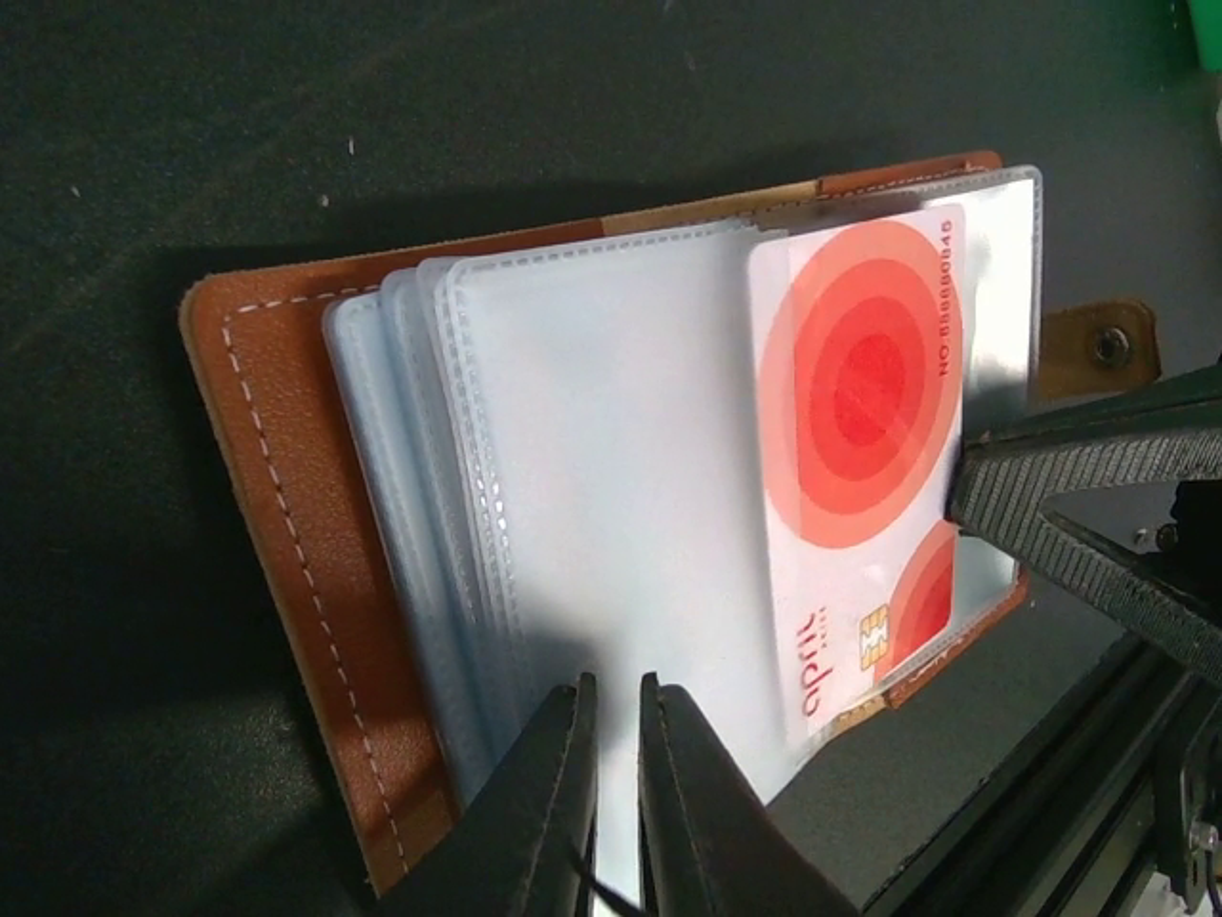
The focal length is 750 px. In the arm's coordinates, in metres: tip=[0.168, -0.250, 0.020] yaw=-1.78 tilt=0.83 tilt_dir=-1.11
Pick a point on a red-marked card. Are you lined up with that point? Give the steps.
Red-marked card: pixel (854, 304)
Where the gripper would land if lowered straight down: (604, 718)
Error right in the image ≈ 0.042 m
Error up in the image ≈ 0.059 m
Image right, in the arm's axes = (cos(yaw), sin(yaw)) = (cos(-1.78), sin(-1.78)) = (-0.208, -0.978)
Image up, in the arm's axes = (-sin(yaw), cos(yaw)) = (0.978, -0.208)
Move = error right × image right + error up × image up = 0.042 × (-0.208, -0.978) + 0.059 × (0.978, -0.208) = (0.049, -0.053) m
New position = tip + move = (0.168, -0.250) + (0.049, -0.053) = (0.217, -0.303) m
Length of the move = √(0.049² + (-0.053)²) = 0.072 m
Lined up (within 0.02 m)? 0.072 ≥ 0.02, so no
